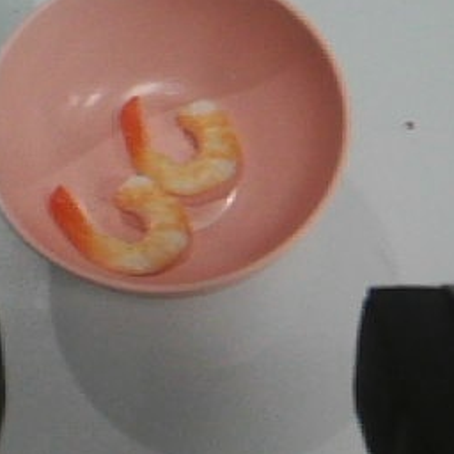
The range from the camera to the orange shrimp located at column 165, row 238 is 0.332 m.
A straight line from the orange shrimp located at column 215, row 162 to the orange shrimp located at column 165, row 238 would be 0.038 m long.
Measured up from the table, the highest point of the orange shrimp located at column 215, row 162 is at 0.016 m.
